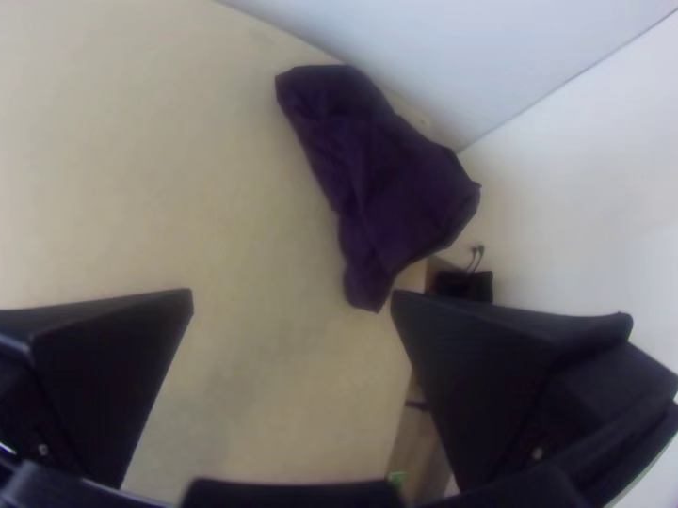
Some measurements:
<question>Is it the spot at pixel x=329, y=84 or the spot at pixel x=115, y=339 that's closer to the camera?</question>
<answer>the spot at pixel x=115, y=339</answer>
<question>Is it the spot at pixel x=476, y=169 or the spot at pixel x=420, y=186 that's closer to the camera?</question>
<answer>the spot at pixel x=420, y=186</answer>
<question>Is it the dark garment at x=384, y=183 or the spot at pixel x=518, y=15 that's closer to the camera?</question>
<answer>the dark garment at x=384, y=183</answer>
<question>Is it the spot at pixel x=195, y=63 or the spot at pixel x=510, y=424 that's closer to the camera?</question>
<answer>the spot at pixel x=510, y=424</answer>
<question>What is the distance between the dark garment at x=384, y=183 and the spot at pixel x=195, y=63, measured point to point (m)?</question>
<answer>0.264 m</answer>
